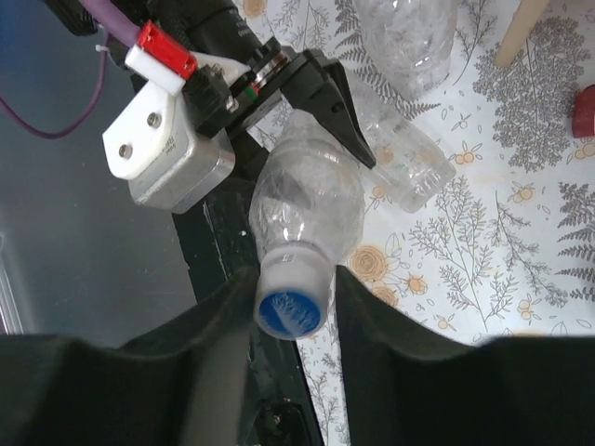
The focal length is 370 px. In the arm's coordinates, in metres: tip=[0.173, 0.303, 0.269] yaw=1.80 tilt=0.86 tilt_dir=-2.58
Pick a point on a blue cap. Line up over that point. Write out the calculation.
Blue cap: at (290, 315)
Spot straight below the gripper: (294, 274)
Offset right in the picture ~ 0.003 m
Offset up in the picture ~ -0.014 m
Picture right, in the arm's axes = (cos(yaw), sin(yaw)) = (cos(1.80), sin(1.80)) = (-0.227, 0.974)
Picture up, in the arm's axes = (-sin(yaw), cos(yaw)) = (-0.974, -0.227)
Move = offset right * picture right + offset up * picture up = 0.003 * (-0.227, 0.974) + (-0.014) * (-0.974, -0.227) = (0.013, 0.006) m
Target = tip + move = (0.173, 0.303) + (0.013, 0.006) = (0.186, 0.309) m
Length of the move = sqrt(0.013**2 + 0.006**2) = 0.014 m
Lined up to begin with (within 0.02 m)? 0.014 < 0.02, so yes
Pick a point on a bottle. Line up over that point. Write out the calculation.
Bottle: at (307, 208)
Spot straight below the gripper: (294, 274)
Offset right in the picture ~ -0.002 m
Offset up in the picture ~ 0.026 m
Picture right, in the arm's axes = (cos(yaw), sin(yaw)) = (cos(1.80), sin(1.80)) = (-0.227, 0.974)
Picture up, in the arm's axes = (-sin(yaw), cos(yaw)) = (-0.974, -0.227)
Move = offset right * picture right + offset up * picture up = -0.002 * (-0.227, 0.974) + 0.026 * (-0.974, -0.227) = (-0.025, -0.008) m
Target = tip + move = (0.173, 0.303) + (-0.025, -0.008) = (0.148, 0.295) m
Length of the move = sqrt((-0.025)**2 + (-0.008)**2) = 0.026 m
Lined up to begin with (within 0.02 m)? 0.026 >= 0.02, so no
